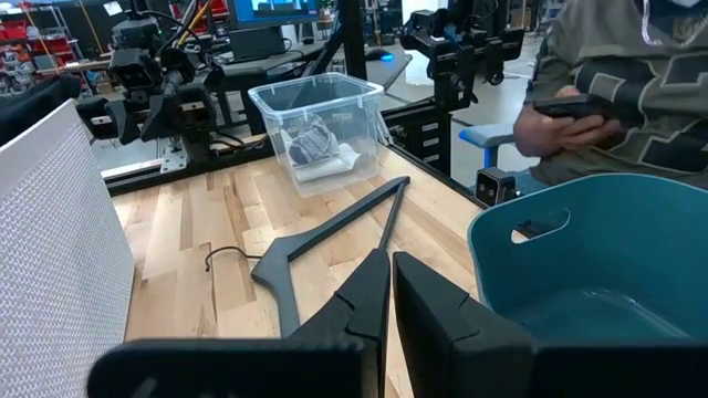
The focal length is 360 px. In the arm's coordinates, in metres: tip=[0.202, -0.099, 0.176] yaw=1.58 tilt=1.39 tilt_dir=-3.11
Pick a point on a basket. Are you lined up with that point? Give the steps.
Basket: pixel (601, 281)
Spot straight below the gripper: below the picture
Gap right in the picture ~ 0.209 m
Gap up in the picture ~ 0.181 m
Picture right, in the arm's axes = (cos(yaw), sin(yaw)) = (cos(1.58), sin(1.58)) = (-0.009, 1.000)
Picture up, in the arm's axes = (-sin(yaw), cos(yaw)) = (-1.000, -0.009)
Move = gap right * picture right + gap up * picture up = 0.209 * (-0.009, 1.000) + 0.181 * (-1.000, -0.009) = (-0.183, 0.207) m
New position = tip + move = (0.202, -0.099) + (-0.183, 0.207) = (0.019, 0.108) m
Distance to move = sqrt((-0.183)**2 + 0.207**2) = 0.276 m
Lined up (within 0.02 m)? 0.276 >= 0.02, so no
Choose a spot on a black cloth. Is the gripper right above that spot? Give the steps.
Black cloth: pixel (30, 105)
Spot straight below the gripper: below the picture
Gap right in the picture ~ -0.343 m
Gap up in the picture ~ 0.271 m
Picture right, in the arm's axes = (cos(yaw), sin(yaw)) = (cos(1.58), sin(1.58)) = (-0.009, 1.000)
Picture up, in the arm's axes = (-sin(yaw), cos(yaw)) = (-1.000, -0.009)
Move = gap right * picture right + gap up * picture up = -0.343 * (-0.009, 1.000) + 0.271 * (-1.000, -0.009) = (-0.268, -0.345) m
New position = tip + move = (0.202, -0.099) + (-0.268, -0.345) = (-0.066, -0.444) m
Distance to move = sqrt((-0.268)**2 + (-0.345)**2) = 0.437 m
Lined up (within 0.02 m)? 0.437 >= 0.02, so no
